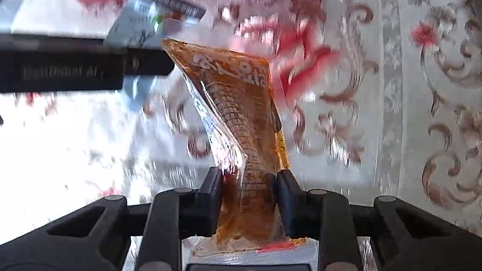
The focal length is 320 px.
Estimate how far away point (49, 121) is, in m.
0.280
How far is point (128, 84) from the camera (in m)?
0.204
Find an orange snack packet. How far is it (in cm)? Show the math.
Location: (229, 84)
Edges: (214, 48), (266, 244)
Size in the image = √((266 - 214)² + (244 - 48)²) = 203 px
Physical size ≈ 8.3 cm
Depth = focal length · physical size / size in the image = 320 · 8.3 / 203 = 13.1 cm
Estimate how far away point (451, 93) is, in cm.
19.2
